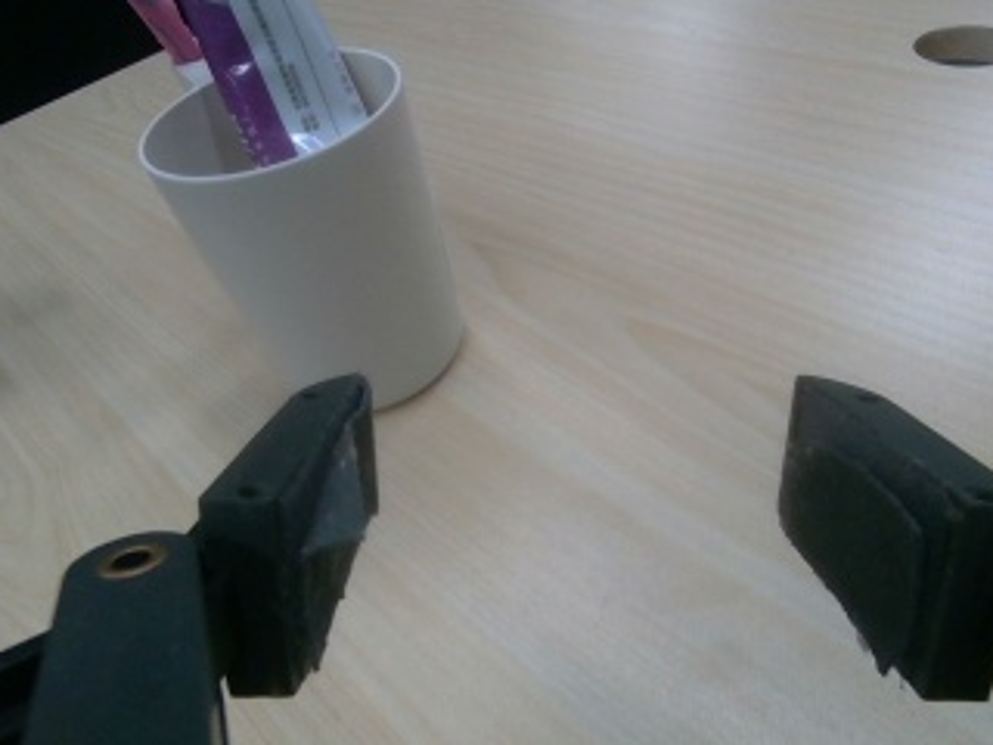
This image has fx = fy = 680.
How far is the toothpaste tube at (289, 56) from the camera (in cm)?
20.2
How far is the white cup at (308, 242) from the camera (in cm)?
19.6
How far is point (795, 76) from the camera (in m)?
0.35
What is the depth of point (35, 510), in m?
0.23
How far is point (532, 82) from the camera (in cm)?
39.9
